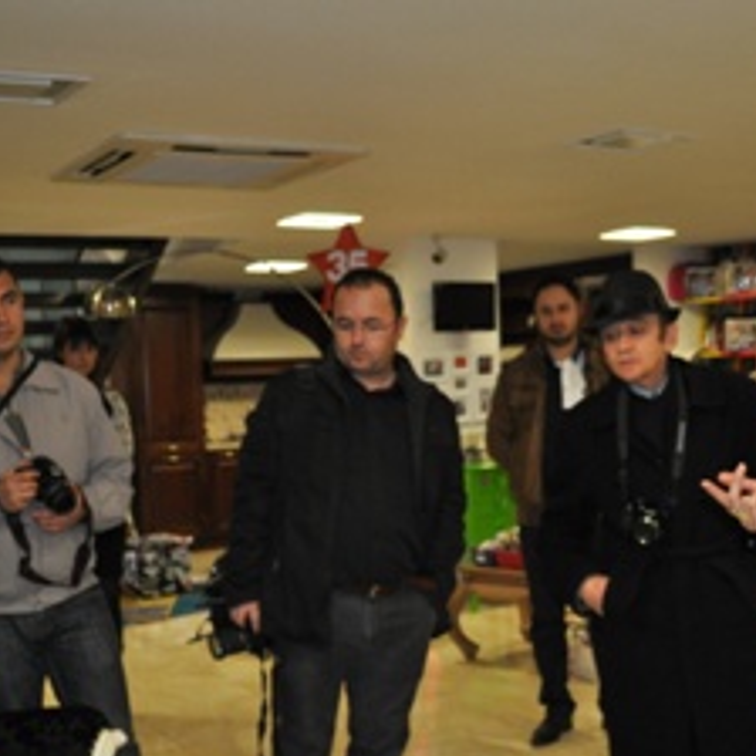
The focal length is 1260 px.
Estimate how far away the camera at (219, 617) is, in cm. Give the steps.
Edge pixels: (212, 567), (260, 655)
True span: about 27.1 cm
Apparent span = sqrt((260 - 212)^2 + (655 - 567)^2) = 100 px
Distance from the camera = focal length * true span / apparent span = 1260 * 27.1 / 100 = 341.5 cm
